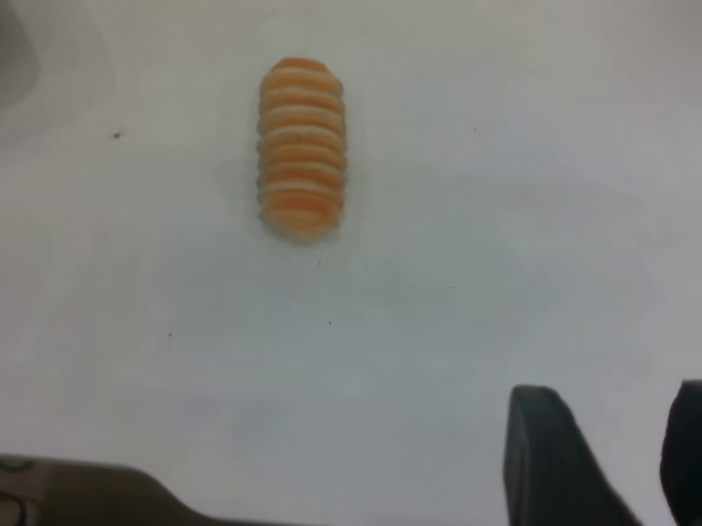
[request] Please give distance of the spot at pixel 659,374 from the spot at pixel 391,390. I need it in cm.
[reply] 17.3
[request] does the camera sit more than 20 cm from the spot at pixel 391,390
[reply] yes
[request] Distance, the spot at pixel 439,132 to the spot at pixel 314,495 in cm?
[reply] 28.2
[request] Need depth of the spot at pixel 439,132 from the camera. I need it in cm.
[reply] 51.5
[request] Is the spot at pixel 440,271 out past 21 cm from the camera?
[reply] yes
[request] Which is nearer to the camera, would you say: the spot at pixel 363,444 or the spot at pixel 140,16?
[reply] spot at pixel 363,444
